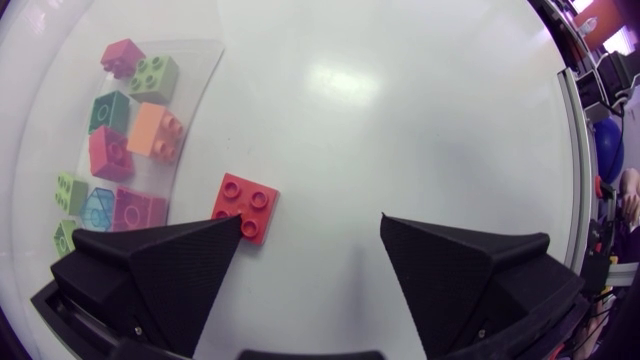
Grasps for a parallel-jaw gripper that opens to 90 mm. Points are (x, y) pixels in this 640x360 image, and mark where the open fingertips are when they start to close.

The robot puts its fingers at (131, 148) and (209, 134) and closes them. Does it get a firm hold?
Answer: Yes

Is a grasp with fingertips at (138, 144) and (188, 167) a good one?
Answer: Yes

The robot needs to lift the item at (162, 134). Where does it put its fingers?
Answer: [[159, 173], [177, 110]]

